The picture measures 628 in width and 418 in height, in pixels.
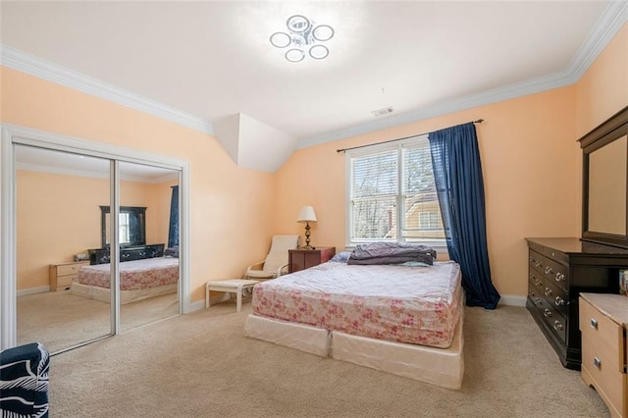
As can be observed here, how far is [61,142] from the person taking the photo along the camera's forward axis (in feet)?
8.60

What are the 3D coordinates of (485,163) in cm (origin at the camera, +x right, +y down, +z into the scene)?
(226, -60, 358)

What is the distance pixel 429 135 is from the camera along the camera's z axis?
3893 mm

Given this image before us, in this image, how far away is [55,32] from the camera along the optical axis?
85.5 inches

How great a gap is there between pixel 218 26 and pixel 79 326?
3.31 m

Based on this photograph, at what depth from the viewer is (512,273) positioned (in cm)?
343

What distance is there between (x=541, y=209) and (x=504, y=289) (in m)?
1.09

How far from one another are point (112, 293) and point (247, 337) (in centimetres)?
165

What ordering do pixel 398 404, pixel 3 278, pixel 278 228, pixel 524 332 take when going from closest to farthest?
pixel 398 404, pixel 3 278, pixel 524 332, pixel 278 228

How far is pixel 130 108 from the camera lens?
10.4 ft

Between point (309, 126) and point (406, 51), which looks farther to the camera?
point (309, 126)

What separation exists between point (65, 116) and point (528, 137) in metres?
5.15

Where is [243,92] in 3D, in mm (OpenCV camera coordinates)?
(-849, -1406, 3275)

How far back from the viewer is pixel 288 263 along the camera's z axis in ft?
15.1

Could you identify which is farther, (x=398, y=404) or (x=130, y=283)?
(x=130, y=283)

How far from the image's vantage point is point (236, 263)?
14.8ft

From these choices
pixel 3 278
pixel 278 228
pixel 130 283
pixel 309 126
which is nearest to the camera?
pixel 3 278

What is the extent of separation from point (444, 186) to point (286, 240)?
2.80m

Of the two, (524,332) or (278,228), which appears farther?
(278,228)

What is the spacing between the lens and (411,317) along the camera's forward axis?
6.70 feet

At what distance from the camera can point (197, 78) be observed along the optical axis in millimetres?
2924

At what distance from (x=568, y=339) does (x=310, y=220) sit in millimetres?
3414

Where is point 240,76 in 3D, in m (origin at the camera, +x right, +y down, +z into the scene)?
(-0.78, -1.42, 2.89)
